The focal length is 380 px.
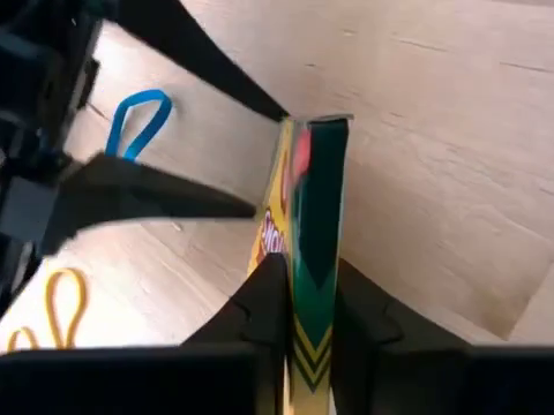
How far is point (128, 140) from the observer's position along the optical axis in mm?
218

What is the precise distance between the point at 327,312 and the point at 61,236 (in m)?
0.101

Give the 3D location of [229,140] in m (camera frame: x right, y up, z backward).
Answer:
(-0.022, 0.031, -0.174)

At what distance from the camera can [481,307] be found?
11.3 cm

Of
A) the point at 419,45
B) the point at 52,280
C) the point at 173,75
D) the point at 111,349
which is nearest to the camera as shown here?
the point at 111,349

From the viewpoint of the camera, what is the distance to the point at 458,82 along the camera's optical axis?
122mm

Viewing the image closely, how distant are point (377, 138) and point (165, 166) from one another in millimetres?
114

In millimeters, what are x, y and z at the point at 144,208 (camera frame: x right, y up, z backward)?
(-50, 0, -141)

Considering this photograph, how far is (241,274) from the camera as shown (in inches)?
6.42

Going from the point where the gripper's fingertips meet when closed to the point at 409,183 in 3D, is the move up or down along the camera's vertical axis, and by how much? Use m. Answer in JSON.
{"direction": "up", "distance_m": 0.026}

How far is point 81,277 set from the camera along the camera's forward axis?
0.232m

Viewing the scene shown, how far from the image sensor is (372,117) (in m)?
0.137

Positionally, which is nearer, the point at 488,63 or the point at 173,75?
the point at 488,63

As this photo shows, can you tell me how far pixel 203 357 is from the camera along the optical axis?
34 mm

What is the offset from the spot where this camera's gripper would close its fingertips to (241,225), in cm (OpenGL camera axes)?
(-2.4, 1.0, -5.6)

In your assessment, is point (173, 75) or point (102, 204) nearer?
point (102, 204)

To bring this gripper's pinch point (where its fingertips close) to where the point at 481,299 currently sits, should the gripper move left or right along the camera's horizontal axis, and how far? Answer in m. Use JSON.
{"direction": "right", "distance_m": 0.053}

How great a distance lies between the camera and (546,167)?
107mm

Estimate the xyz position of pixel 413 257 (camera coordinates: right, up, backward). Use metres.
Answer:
(0.045, -0.017, -0.125)

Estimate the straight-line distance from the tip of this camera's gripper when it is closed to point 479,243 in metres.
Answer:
0.054

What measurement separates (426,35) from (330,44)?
0.037 metres

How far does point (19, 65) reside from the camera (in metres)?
0.110

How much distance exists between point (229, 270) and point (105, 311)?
0.318 ft

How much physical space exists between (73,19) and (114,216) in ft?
0.221

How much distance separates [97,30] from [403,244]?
5.03 inches

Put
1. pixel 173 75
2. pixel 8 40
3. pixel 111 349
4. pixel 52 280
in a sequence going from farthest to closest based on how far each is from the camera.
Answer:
pixel 52 280, pixel 173 75, pixel 8 40, pixel 111 349

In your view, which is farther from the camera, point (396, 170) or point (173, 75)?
point (173, 75)
